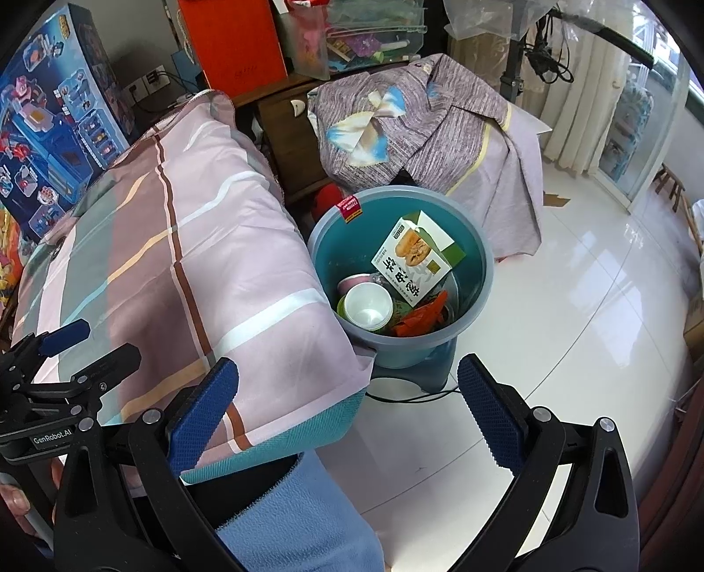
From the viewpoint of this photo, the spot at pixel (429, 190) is 360 millimetres away.
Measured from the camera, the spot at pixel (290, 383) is 190 millimetres away.
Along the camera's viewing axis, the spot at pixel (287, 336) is 208 millimetres out.
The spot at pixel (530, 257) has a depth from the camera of 778 millimetres.
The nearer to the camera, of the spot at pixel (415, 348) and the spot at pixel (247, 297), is the spot at pixel (247, 297).
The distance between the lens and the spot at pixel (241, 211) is 269 millimetres.
